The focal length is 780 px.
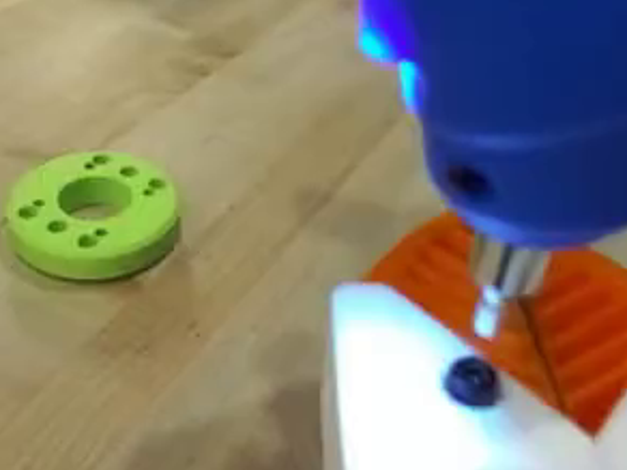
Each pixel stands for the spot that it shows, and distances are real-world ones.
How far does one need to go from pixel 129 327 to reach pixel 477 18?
29.3 cm

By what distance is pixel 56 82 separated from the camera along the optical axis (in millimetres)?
523

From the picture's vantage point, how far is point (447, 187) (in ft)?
0.45

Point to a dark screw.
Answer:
[471,380]

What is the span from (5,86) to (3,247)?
0.16 meters

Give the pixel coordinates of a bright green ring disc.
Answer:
[93,213]

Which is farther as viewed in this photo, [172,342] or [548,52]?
[172,342]

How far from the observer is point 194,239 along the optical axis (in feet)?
1.38

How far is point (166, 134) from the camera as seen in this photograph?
0.49 metres

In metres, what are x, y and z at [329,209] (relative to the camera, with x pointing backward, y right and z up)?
(-0.455, 0.009, 0.015)

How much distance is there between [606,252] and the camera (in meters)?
0.46

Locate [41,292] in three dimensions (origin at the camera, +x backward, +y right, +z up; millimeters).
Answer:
(-377, -132, -28)

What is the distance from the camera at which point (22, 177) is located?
411 mm

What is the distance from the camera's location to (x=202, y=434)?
12.97 inches

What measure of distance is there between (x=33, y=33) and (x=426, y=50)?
0.52 m

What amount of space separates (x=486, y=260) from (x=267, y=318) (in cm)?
23.9

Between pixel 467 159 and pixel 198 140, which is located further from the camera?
pixel 198 140

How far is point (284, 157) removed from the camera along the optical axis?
489 millimetres
